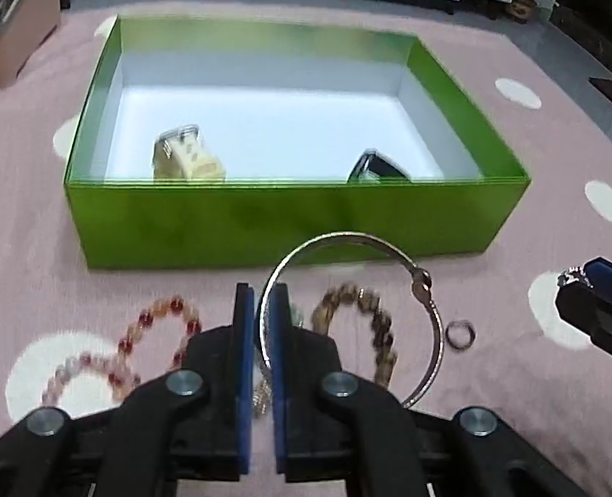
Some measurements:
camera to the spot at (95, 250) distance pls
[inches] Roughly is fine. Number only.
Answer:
9
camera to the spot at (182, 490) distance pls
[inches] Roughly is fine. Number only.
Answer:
7
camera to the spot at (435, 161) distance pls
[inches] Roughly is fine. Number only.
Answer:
15
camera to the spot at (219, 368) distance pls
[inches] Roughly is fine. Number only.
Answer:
4
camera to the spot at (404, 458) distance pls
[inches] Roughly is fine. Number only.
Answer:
3
